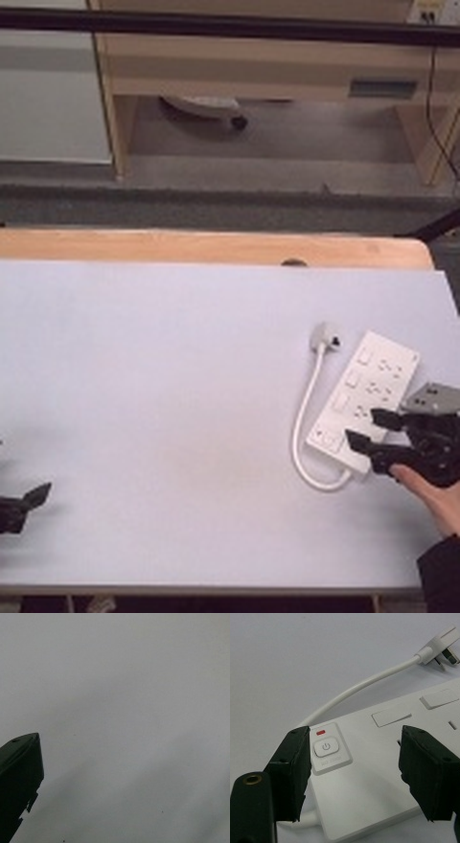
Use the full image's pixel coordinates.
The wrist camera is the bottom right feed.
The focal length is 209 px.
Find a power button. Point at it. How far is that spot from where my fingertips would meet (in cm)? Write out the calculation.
Where the fingertips would meet: at (354, 744), depth ≈ 11.2 cm
Power button: at (326, 747), depth ≈ 15.3 cm
Ahead = object depth − fingertip depth = 15.3 − 11.2 = 4.1 cm
Right of the fingertips ≈ -1.7 cm
Down from the fingertips ≈ 0.6 cm
Total distance = √(ahead² + right² + down²) = √(4.1² + (-1.7)² + 0.6²) = 4.5 cm
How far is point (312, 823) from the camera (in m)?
0.141
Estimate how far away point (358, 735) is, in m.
0.160
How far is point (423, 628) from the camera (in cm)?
27.3
